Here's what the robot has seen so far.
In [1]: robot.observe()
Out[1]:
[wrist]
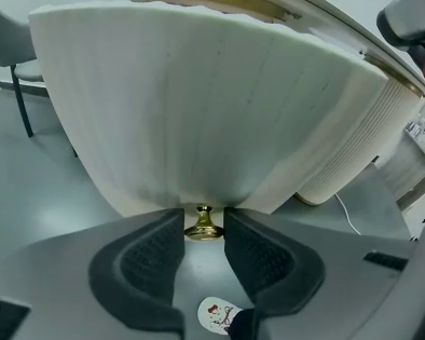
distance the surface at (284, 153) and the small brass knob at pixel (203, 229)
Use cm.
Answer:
7.7
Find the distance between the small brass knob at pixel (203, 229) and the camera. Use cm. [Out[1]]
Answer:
12.1
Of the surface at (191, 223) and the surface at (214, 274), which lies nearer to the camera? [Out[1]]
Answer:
surface at (191, 223)
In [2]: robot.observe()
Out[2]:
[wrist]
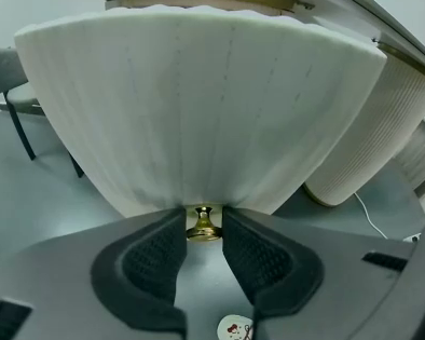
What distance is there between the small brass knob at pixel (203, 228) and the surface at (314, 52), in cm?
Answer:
11.6
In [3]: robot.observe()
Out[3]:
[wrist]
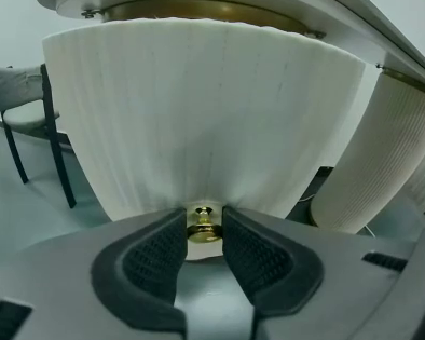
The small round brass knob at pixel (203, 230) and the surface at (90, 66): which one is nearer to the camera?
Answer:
surface at (90, 66)
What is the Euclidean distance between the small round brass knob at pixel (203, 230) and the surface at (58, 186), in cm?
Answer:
105.8
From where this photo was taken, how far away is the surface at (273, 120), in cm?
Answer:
7.5
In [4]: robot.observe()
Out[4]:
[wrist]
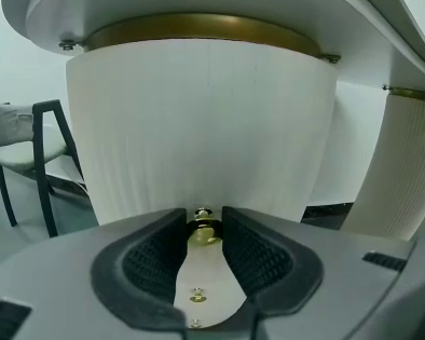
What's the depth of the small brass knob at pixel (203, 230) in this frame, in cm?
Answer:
11.0
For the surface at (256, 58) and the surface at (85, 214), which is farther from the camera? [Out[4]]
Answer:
surface at (85, 214)
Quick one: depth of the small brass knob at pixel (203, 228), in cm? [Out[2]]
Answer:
11.3
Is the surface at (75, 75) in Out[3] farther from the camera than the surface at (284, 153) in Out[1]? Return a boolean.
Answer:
false
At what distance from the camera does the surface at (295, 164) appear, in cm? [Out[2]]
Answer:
9.8
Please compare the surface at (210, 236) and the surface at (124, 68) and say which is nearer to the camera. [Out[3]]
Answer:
surface at (124, 68)
